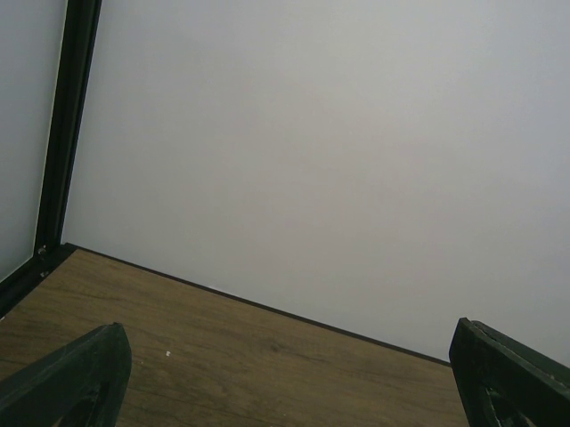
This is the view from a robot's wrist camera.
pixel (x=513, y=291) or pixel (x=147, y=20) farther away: Pixel (x=513, y=291).
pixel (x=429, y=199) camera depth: 62.8 cm.
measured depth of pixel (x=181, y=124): 56.2 cm.
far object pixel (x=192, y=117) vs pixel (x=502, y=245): Pixel (x=502, y=245).
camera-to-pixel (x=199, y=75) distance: 53.4 cm.
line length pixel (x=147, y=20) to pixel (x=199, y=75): 10.1 cm.
